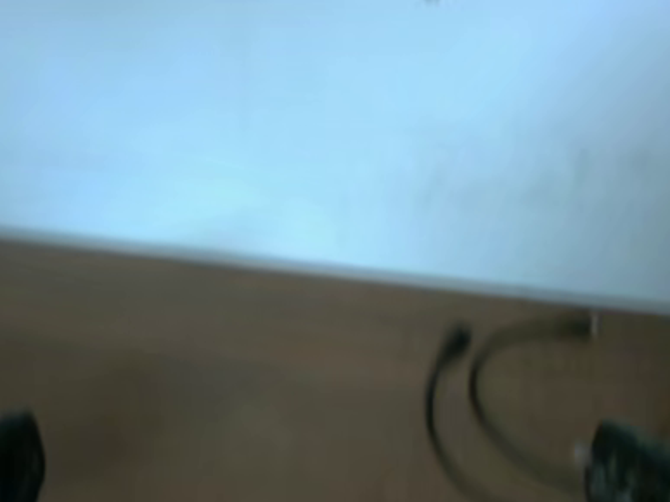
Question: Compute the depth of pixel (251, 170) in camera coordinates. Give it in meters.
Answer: 0.607 m

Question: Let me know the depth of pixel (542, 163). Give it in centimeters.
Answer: 54.0 cm

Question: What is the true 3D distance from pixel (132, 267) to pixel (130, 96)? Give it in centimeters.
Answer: 22.4 cm

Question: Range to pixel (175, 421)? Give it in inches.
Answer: 21.1 in

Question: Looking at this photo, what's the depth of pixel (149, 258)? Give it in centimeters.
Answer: 70.7 cm

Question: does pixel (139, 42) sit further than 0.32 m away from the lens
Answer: Yes

